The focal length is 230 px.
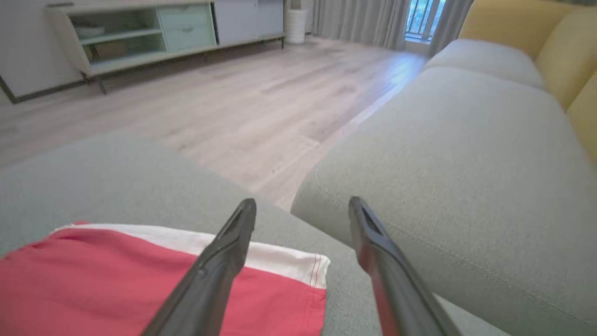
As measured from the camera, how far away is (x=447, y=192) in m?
0.384

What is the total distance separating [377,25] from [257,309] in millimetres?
3636

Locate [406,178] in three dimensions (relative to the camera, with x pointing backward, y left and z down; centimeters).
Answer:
(-41.1, -19.3, -1.4)

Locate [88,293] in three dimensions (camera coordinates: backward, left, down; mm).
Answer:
(-185, 177, 90)

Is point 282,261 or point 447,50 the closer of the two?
point 282,261

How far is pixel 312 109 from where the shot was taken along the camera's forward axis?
1465mm

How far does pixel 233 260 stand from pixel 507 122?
789 mm

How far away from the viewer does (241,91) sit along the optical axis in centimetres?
164.0

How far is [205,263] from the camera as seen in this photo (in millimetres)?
75

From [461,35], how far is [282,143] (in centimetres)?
198.8

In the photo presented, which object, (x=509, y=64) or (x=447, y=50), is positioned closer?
(x=509, y=64)

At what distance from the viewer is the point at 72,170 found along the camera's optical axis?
1.237ft

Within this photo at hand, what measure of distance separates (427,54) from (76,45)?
3367mm

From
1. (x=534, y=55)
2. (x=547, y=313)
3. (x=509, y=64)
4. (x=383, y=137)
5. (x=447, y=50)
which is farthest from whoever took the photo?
(x=534, y=55)

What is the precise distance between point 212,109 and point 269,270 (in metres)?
1.402

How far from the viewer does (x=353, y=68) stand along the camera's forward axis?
7.229 feet

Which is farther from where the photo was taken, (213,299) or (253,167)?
(253,167)

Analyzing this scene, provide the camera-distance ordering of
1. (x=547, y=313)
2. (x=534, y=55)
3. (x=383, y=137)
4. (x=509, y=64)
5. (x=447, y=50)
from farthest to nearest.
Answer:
(x=534, y=55)
(x=447, y=50)
(x=509, y=64)
(x=383, y=137)
(x=547, y=313)

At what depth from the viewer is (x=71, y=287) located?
0.605 feet

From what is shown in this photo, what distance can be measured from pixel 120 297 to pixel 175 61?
2562mm

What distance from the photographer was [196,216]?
0.311 m

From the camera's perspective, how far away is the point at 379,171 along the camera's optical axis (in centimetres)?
42.7

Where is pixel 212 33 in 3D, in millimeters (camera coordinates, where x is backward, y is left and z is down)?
(-1925, 734, -1305)
